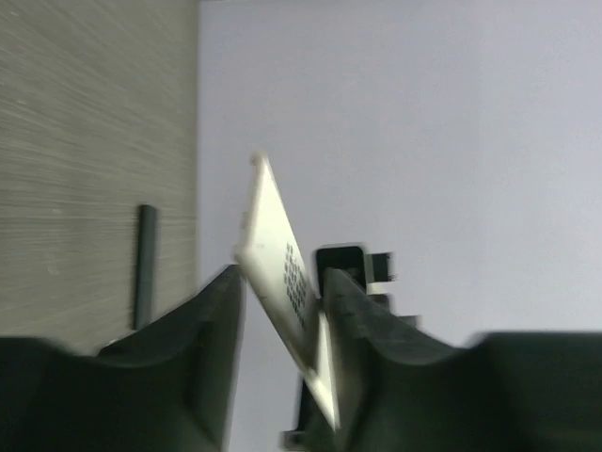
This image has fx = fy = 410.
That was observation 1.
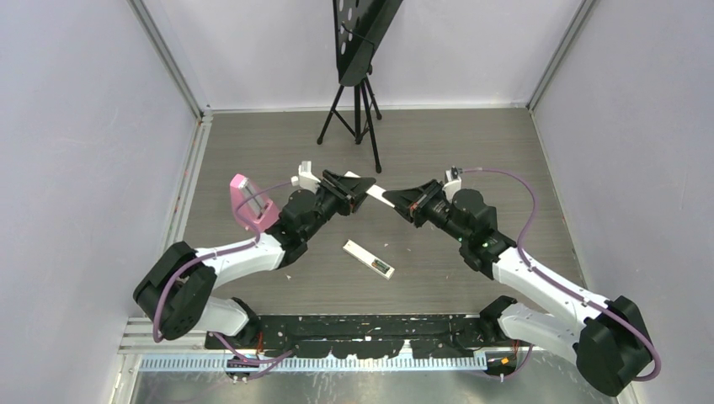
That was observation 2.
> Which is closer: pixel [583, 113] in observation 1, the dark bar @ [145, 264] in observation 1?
dark bar @ [145, 264] in observation 1
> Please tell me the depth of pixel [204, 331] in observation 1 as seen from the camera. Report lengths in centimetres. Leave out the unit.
8.7
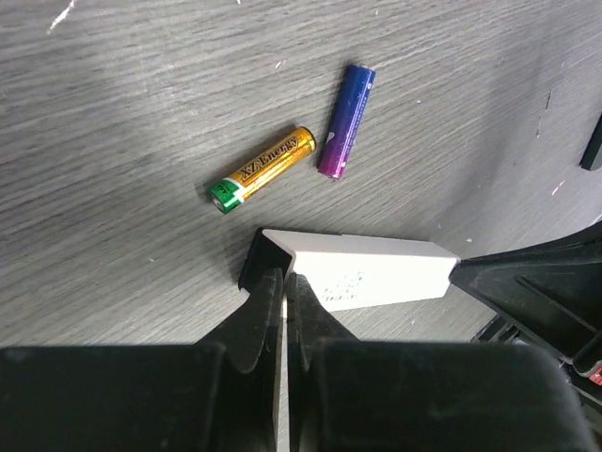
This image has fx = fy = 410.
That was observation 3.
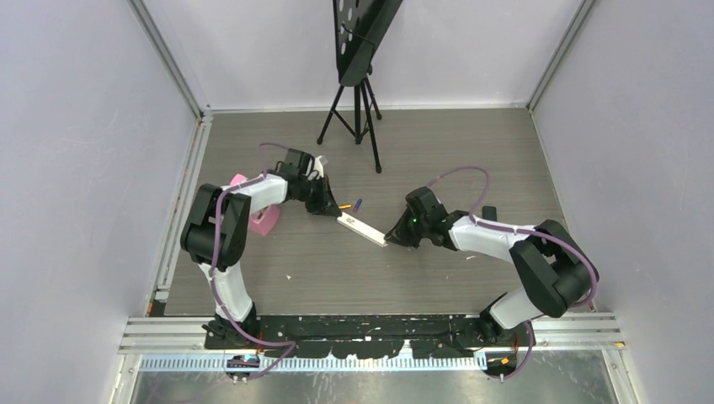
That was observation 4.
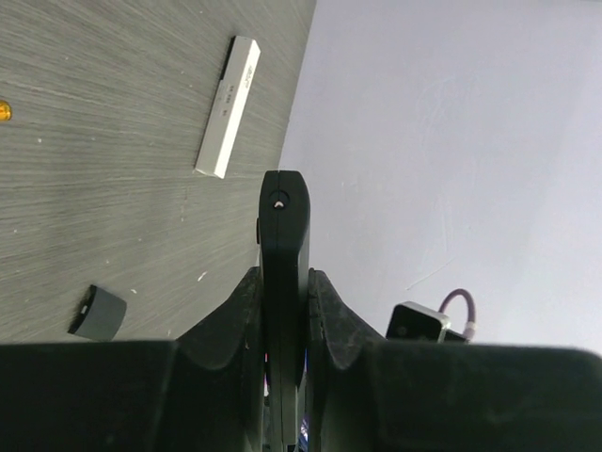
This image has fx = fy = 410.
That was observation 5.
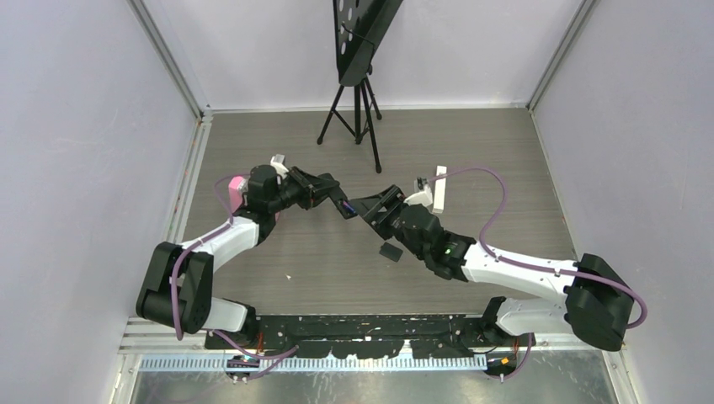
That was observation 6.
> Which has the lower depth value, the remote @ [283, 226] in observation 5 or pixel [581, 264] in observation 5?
remote @ [283, 226] in observation 5
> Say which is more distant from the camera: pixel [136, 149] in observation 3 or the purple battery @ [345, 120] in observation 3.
purple battery @ [345, 120] in observation 3
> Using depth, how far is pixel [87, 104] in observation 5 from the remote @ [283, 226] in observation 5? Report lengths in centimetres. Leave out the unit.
21.7
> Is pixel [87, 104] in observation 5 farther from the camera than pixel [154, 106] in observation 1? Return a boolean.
false
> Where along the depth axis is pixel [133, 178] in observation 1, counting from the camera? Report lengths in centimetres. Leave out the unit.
47.9
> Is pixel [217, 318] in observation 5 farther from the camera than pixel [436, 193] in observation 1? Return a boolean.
false
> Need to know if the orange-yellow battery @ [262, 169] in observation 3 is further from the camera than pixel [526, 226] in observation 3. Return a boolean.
false
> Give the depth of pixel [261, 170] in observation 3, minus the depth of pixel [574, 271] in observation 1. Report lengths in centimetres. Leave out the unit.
-58.1
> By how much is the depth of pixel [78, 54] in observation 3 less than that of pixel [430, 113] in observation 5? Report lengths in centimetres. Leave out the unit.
67.1
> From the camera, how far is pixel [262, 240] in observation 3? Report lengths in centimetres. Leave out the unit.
15.9
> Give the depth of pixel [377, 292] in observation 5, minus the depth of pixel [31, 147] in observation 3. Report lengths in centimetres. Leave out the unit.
72.6
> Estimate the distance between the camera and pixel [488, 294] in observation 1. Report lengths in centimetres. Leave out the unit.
72.6
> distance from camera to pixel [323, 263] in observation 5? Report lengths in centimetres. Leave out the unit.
83.2
